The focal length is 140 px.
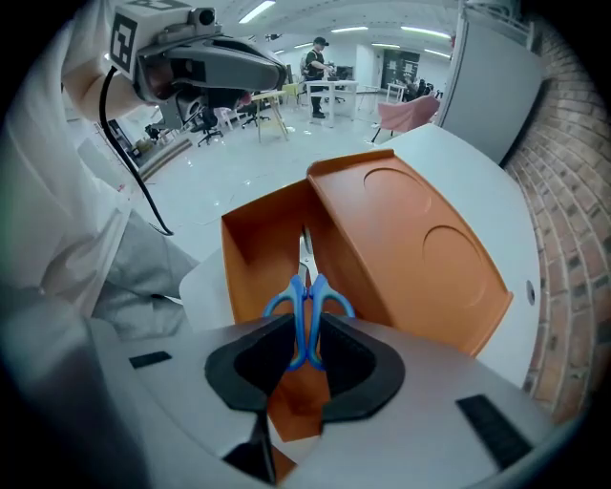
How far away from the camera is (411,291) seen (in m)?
0.10

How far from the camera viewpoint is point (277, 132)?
2.06m

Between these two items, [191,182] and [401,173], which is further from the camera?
[191,182]

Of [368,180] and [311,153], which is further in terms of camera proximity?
[311,153]

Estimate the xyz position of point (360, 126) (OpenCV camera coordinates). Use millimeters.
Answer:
(963, -2114, 2112)

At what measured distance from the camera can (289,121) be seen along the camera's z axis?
2.34 m

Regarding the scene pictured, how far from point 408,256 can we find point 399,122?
2279mm

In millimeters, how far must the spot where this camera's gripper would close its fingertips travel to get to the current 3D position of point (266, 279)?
79

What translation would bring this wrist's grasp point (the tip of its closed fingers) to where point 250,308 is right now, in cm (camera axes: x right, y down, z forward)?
(-5.6, 1.9, 4.0)

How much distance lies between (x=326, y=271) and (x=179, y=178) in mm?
2842

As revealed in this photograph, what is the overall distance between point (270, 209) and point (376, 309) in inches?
6.55

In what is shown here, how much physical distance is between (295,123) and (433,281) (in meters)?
3.15

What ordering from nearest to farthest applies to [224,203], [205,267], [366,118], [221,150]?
[205,267] < [224,203] < [221,150] < [366,118]

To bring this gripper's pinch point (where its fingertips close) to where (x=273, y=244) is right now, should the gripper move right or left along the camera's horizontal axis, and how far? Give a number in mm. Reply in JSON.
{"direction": "left", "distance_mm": 39}

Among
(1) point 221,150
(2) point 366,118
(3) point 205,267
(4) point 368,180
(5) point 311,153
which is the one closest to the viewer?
(4) point 368,180

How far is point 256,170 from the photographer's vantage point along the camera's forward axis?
1493 millimetres

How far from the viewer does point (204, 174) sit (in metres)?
1.65

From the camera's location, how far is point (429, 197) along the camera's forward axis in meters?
0.14

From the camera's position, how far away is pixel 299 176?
53.86 inches

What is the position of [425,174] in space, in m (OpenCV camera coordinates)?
(0.287, -0.167, 0.274)

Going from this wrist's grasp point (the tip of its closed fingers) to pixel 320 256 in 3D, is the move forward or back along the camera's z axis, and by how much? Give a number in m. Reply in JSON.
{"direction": "forward", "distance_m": 0.073}

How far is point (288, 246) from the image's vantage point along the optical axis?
0.620 ft

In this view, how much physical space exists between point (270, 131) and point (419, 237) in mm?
2899

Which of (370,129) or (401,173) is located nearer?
(401,173)

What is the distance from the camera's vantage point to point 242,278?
15.7 cm

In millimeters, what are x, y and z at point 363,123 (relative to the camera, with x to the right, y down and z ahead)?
(1072, -2287, 2196)

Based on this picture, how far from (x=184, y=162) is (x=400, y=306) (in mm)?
3499
